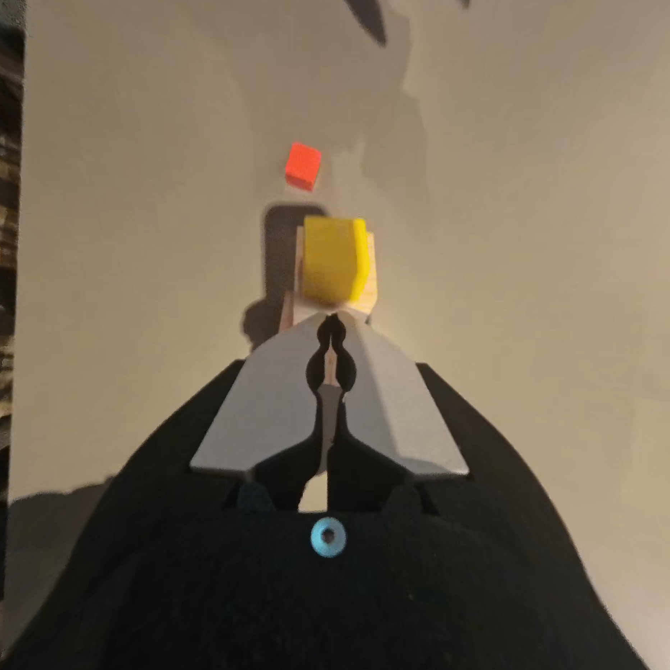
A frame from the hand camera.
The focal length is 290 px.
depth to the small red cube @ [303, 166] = 0.204 m
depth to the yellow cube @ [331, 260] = 0.124 m
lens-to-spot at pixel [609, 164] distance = 0.234 m
